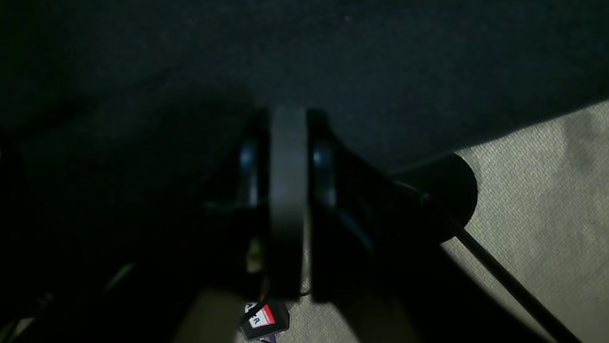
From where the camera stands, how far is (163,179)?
0.147 meters

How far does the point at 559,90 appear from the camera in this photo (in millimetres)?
148

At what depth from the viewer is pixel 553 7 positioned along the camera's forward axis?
5.57 inches

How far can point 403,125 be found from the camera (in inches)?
5.83

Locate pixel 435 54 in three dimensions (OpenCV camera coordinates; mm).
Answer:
(42, -37, 143)

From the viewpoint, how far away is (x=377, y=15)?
0.139 m

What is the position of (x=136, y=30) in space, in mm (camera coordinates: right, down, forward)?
(-52, -43, 136)

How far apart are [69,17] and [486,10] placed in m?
0.128

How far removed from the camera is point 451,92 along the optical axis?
14.6 centimetres

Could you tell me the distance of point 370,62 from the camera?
0.142m

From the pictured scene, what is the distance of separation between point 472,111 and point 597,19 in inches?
1.87

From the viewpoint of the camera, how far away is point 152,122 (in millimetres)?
143

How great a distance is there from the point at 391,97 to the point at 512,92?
4.0 cm

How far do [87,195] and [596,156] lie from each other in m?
0.980

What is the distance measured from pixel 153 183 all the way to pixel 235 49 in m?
0.051

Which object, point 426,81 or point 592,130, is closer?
point 426,81

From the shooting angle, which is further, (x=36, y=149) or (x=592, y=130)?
(x=592, y=130)

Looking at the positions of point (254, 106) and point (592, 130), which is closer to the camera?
point (254, 106)

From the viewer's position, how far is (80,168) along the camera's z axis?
145 mm

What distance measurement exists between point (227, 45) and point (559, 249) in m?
0.986

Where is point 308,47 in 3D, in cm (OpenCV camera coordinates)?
(0.1, -3.9, 14.0)
